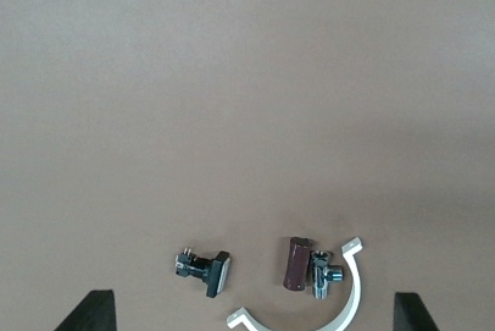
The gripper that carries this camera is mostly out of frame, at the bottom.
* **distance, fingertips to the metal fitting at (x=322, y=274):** 0.443 meters
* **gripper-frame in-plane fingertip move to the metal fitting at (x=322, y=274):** right by 0.057 meters, down by 0.143 meters
